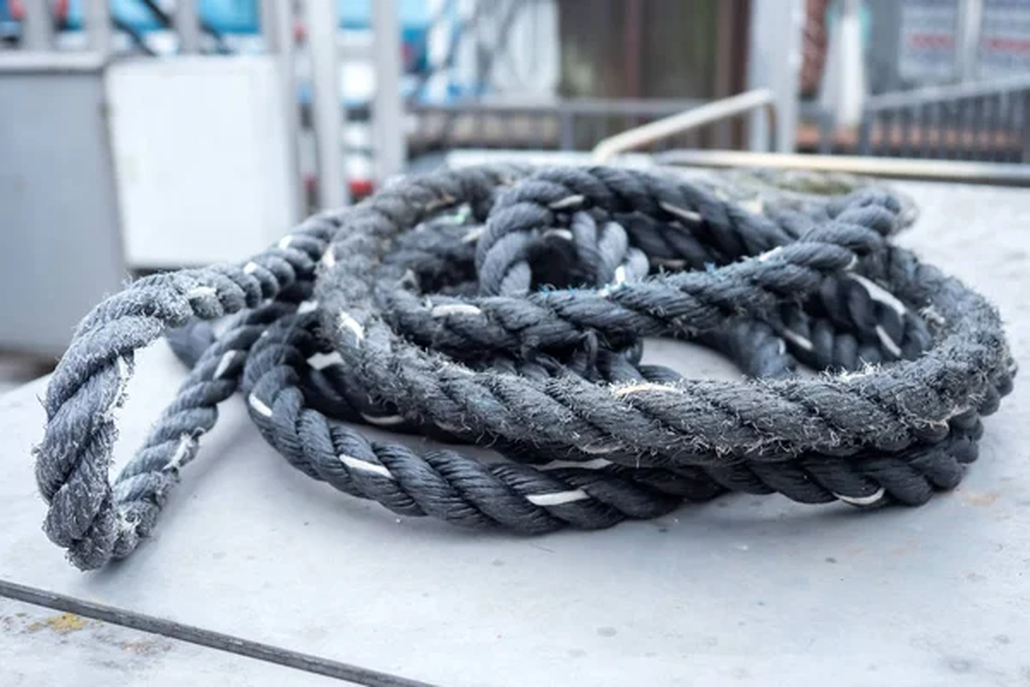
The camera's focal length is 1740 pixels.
Query: Quick one: depth of the white panel located at (199,158)?
[A] 3.93 m [B] 1.95 m
Result: A
Query: The surface at (278,146) and the surface at (867,565): which is further from the camera?
[A] the surface at (278,146) [B] the surface at (867,565)
Result: A
Query: Does the surface at (74,519) appear deeper in the image than the metal pipe located at (689,122)?
[A] Yes [B] No
Result: B
Query: Estimate the distance from the camera to the surface at (965,389).
[A] 3.78 m [B] 2.02 m
Result: B
Query: distance between the surface at (278,146) and the metal pipe located at (689,122)?
[A] 0.93 m [B] 6.59 m [C] 1.78 m [D] 3.43 m
Result: A
Query: Distance, the surface at (867,565) to the white panel located at (199,158)?
[A] 1.18 m [B] 2.34 m
Result: B
Query: How far would I have to move to get from the surface at (965,389) to the surface at (74,519) in a straight line?
[A] 0.20 m [B] 1.02 m [C] 0.34 m [D] 0.59 m
Result: B
